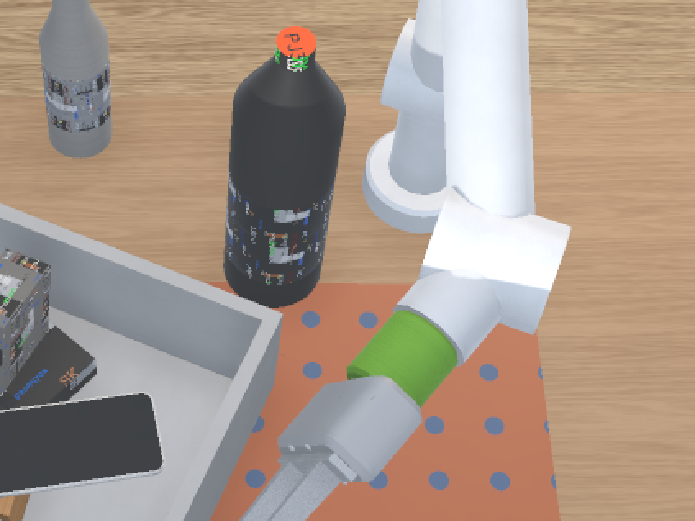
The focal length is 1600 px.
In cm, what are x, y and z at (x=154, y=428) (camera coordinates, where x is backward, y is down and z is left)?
(-126.7, 13.4, 15.3)

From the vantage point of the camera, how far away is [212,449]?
1.20 meters

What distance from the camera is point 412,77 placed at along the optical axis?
1.32m

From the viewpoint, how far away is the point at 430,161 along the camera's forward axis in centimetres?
140.6

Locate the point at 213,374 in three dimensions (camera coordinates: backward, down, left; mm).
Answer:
(-1367, 98, 114)

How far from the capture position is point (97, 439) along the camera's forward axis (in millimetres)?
1252

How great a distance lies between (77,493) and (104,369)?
11.7cm

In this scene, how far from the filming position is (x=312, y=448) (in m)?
1.00

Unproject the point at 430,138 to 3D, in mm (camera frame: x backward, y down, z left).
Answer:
(-1378, -105, -71)

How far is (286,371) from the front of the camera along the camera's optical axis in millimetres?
1379

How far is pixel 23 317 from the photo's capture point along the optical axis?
1268 mm

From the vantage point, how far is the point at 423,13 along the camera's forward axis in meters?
1.24

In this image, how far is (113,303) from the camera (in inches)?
52.65
